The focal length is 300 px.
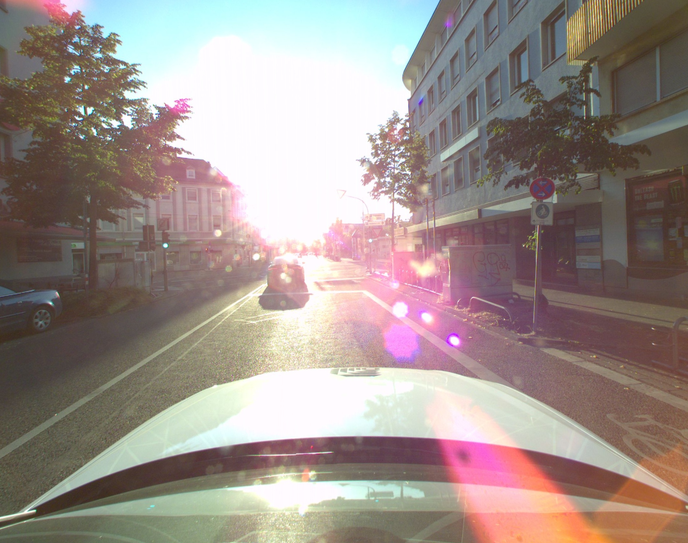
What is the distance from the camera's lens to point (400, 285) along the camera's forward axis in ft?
43.6

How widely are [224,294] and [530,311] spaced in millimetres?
11044

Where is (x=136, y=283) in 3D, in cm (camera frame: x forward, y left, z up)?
(1246, 834, -45)

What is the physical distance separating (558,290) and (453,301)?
3729 millimetres

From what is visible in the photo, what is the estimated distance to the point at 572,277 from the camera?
1157 cm

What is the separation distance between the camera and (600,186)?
9012 mm

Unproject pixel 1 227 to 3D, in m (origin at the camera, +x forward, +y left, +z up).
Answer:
(9.92, 10.97, 1.43)

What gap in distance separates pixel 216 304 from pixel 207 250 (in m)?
31.2

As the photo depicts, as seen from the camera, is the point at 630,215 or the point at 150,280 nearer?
the point at 630,215

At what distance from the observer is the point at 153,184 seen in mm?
10332

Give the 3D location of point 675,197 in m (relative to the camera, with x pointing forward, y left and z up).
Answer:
(7.22, -8.17, 1.80)

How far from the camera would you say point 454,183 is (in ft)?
59.5

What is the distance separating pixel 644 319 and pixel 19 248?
19113 millimetres

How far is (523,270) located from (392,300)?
286 inches

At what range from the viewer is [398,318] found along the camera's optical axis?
7114 mm

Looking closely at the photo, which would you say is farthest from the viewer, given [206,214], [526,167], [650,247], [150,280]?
[206,214]

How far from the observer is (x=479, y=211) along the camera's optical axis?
1284 cm

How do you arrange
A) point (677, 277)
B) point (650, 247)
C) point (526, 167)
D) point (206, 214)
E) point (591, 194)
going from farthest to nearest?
point (206, 214) > point (591, 194) > point (650, 247) > point (677, 277) > point (526, 167)

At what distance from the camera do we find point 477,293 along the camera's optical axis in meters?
8.93

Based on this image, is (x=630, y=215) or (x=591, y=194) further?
(x=591, y=194)

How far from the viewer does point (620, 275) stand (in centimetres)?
871

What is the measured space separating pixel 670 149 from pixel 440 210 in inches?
529

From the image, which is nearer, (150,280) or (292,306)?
(292,306)
